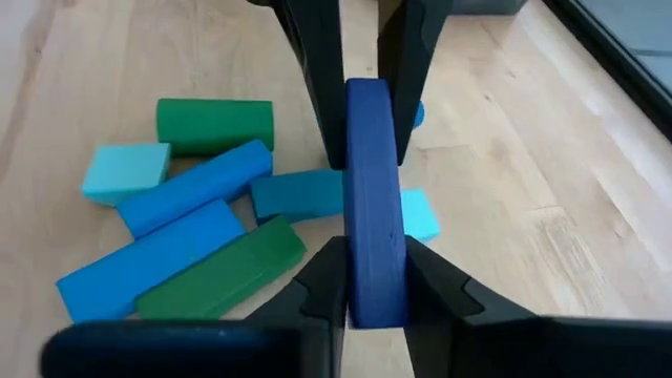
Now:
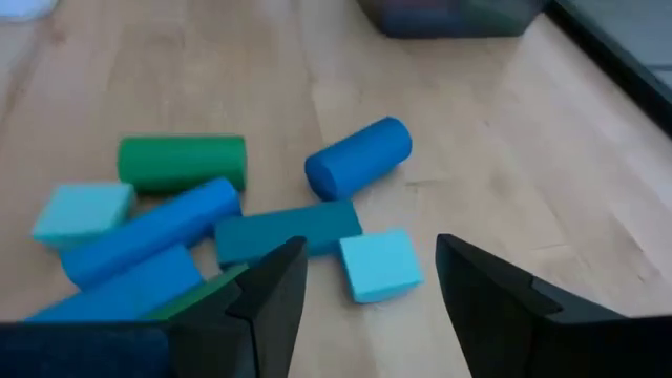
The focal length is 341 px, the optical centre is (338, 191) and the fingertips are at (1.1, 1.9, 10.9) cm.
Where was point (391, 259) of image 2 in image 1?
[414, 214]
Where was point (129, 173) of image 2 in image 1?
[167, 133]
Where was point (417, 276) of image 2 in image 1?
[435, 229]
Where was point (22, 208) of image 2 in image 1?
[64, 164]
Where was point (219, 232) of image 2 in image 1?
[256, 190]
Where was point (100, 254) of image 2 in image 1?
[152, 207]
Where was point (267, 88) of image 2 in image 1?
[281, 56]
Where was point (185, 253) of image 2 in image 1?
[226, 208]
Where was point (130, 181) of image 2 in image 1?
[168, 140]
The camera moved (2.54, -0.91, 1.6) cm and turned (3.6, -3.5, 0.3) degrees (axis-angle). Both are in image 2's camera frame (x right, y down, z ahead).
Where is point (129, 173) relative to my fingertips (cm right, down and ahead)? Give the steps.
Same point in image 1: (167, 133)
Lens distortion: small
With the camera's turn undone = (167, 133) rotated by (-3.6, 3.5, -0.3) degrees = (193, 157)
Parallax in x = 193 - 129 = 64 px
Pixels from centre = 193 - 338 = -145 px
Depth = (focal length · move right - pixels from centre · move ahead) / parallax = (341 · 2.54 - (-145) · 1.6) / 64 = (866.14 - (-232)) / 64 = 1098.14 / 64 = 17.2 cm
Right of the camera ≈ -10.7 cm
Down from the camera ≈ -0.9 cm
Offset = (right, down, depth) - fingertips = (-10.7, -0.9, 17.2) - (1.1, 1.9, 10.9) = (-11.8, -2.8, 6.3) cm
If I closed now, would that point be between the fingertips? no
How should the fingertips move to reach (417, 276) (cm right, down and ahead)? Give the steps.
Same point in image 1: (435, 229)
Lens distortion: small
With the camera's turn undone = (435, 229) rotated by (-3.6, 3.5, -0.3) degrees = (459, 251)
Parallax in x = 459 - 417 = 42 px
Pixels from centre = 459 - 338 = 121 px
Depth = (focal length · move right - pixels from centre · move ahead) / parallax = (341 · 2.54 - 121 · 1.6) / 42 = (866.14 - 193.6) / 42 = 672.54 / 42 = 16.0 cm
Right of the camera = (x - centre x) · depth / focal length = (417 - 338) · 16.0 / 341 = 3.7 cm
Down from the camera = (y - centre y) · depth / focal length = (276 - 191) · 16.0 / 341 = 4.0 cm
Offset = (right, down, depth) - fingertips = (3.7, 4.0, 16.0) - (1.1, 1.9, 10.9) = (2.6, 2.1, 5.1) cm
If I closed now, would that point be between the fingertips? no
